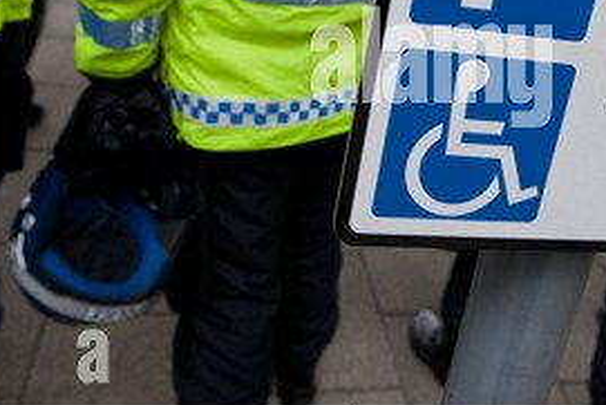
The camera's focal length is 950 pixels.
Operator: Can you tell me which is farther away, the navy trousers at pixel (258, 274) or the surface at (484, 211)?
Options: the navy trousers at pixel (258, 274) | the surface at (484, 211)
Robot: the navy trousers at pixel (258, 274)
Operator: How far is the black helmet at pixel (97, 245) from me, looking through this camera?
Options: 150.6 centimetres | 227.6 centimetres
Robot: 150.6 centimetres
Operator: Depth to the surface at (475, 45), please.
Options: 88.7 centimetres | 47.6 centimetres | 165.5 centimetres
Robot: 88.7 centimetres
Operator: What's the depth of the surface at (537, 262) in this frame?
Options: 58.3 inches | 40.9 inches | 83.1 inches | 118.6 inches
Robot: 40.9 inches
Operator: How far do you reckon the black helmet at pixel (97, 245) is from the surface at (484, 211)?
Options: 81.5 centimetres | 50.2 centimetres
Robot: 81.5 centimetres
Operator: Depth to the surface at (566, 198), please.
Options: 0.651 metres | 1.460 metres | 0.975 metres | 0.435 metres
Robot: 0.975 metres
